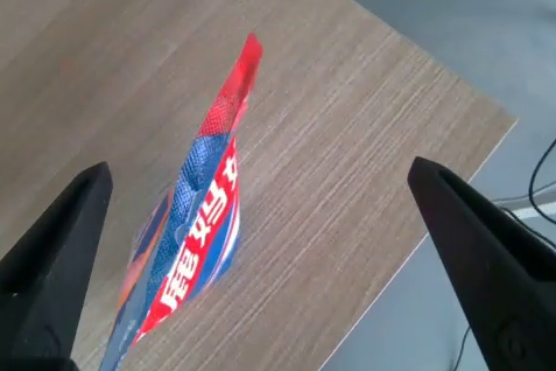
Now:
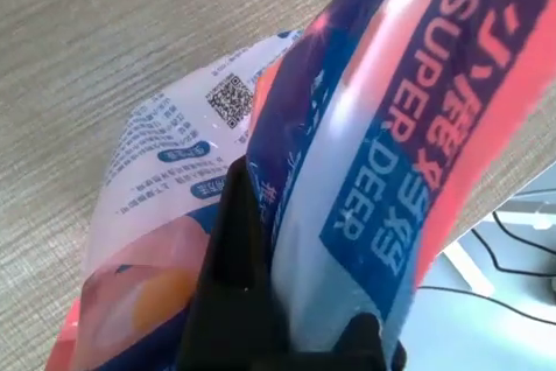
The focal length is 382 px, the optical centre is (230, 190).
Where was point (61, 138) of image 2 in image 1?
[122, 271]
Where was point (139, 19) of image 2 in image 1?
[151, 189]
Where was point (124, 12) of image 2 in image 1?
[141, 188]
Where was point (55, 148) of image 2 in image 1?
[120, 279]
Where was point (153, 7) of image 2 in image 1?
[157, 179]
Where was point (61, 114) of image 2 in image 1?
[119, 258]
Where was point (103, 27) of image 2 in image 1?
[132, 200]
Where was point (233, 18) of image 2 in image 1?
hidden
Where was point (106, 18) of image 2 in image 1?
[132, 194]
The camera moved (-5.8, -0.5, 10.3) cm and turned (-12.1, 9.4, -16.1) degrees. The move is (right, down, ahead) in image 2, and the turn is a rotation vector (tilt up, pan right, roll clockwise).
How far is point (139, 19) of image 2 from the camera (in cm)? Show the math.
In image 1: (151, 189)
Lens distortion: small
Without the rotation = (151, 189) rotated by (12.1, -9.4, 16.1) degrees = (95, 73)
Parallax in y = 73 - 19 = 54 px
Pixels from centre = 73 - 190 = -117 px
Depth = (focal length · move down - pixels from centre · move ahead) / parallax = (382 · (-0.5) - (-117) · 10.3) / 54 = (-191 - (-1205.1)) / 54 = 1014.1 / 54 = 18.8 cm
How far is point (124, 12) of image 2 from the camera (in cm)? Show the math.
In image 1: (141, 188)
Lens distortion: small
Without the rotation = (141, 188) rotated by (12.1, -9.4, 16.1) degrees = (85, 68)
Parallax in y = 68 - 12 = 56 px
Pixels from centre = 68 - 190 = -122 px
Depth = (focal length · move down - pixels from centre · move ahead) / parallax = (382 · (-0.5) - (-122) · 10.3) / 56 = (-191 - (-1256.6)) / 56 = 1065.6 / 56 = 19.0 cm
